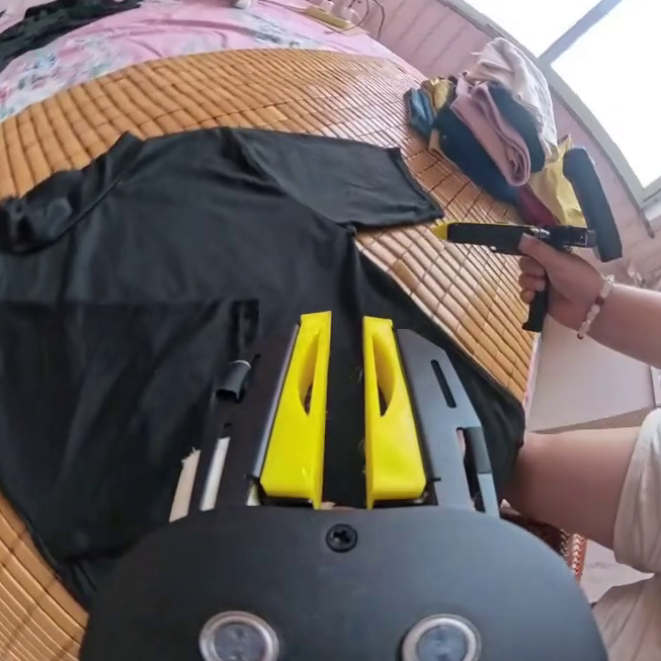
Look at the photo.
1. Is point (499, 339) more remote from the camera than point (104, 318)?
Yes
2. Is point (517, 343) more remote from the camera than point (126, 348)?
Yes
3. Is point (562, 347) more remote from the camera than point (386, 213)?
Yes
